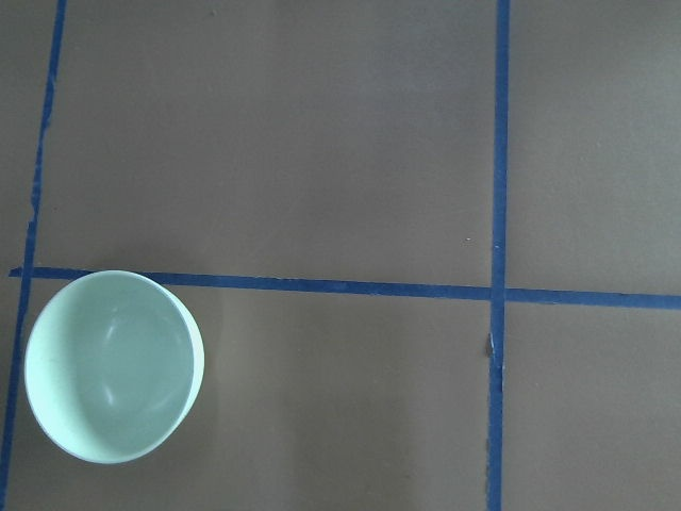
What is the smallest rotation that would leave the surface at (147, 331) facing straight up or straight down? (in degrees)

8 deg

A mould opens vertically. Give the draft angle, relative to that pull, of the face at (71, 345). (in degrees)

30 deg

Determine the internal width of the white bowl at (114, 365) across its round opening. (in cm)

12.9 centimeters

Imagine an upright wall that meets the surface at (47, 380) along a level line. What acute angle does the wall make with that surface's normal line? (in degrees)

68 deg

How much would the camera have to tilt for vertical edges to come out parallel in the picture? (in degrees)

79 deg

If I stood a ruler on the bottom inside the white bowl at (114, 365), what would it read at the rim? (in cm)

4.6 centimeters

